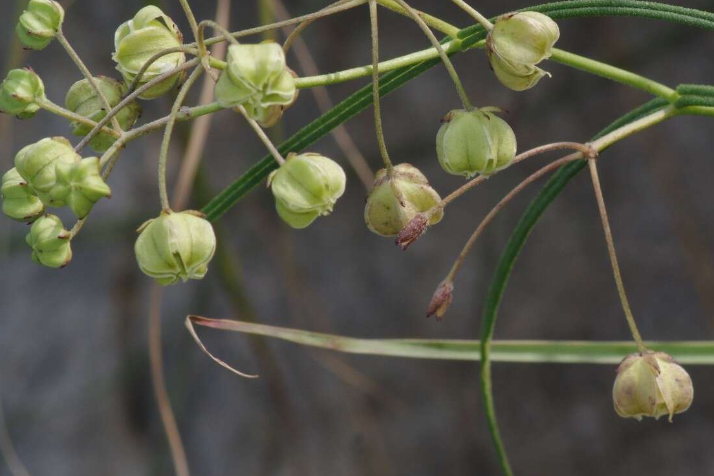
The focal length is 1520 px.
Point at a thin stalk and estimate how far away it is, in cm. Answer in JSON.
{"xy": [612, 253], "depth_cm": 15.6}
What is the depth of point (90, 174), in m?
0.144
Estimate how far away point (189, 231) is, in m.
0.151
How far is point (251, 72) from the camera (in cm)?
14.0
